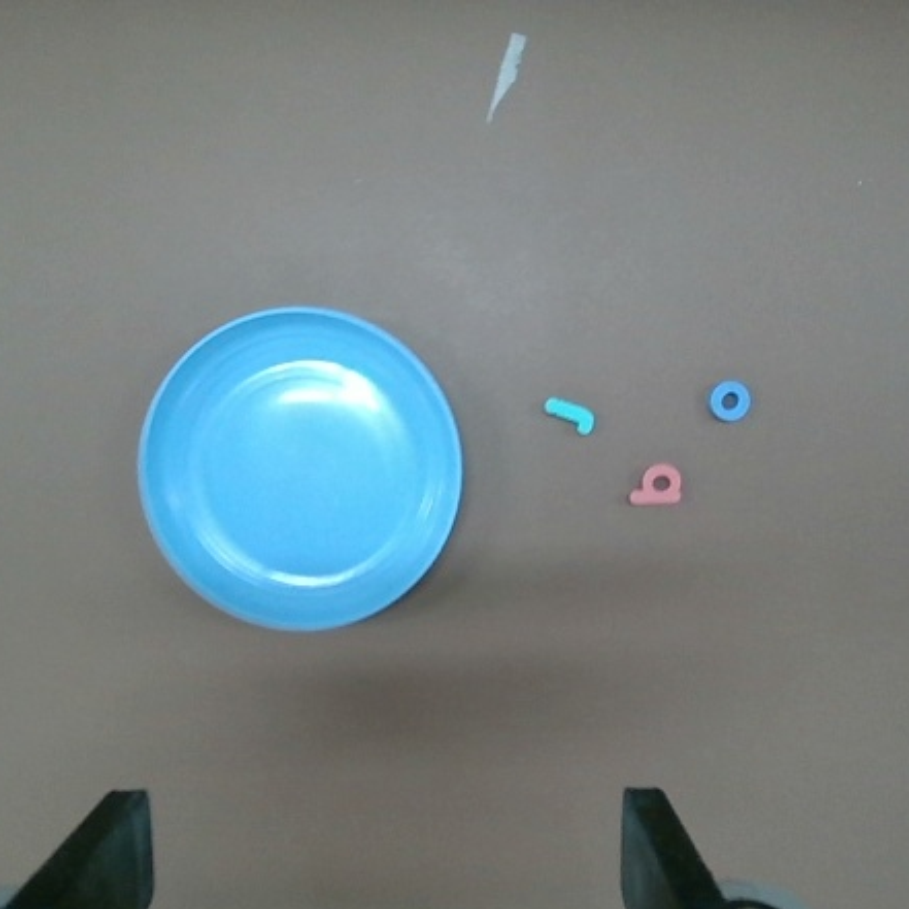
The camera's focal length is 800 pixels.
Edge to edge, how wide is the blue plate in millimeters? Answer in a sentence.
It measures about 197 mm.
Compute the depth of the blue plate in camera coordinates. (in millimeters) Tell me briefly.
Depth: 504 mm.
